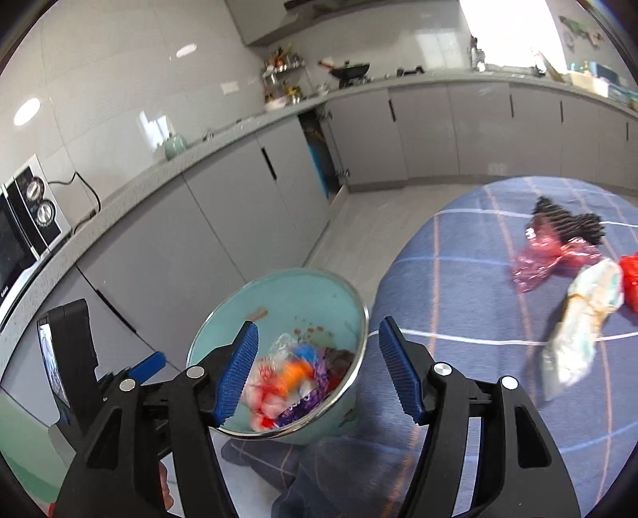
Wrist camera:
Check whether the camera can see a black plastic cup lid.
No.
Point to a purple foil wrapper, then give the depth in meters.
x=303, y=407, 0.28 m
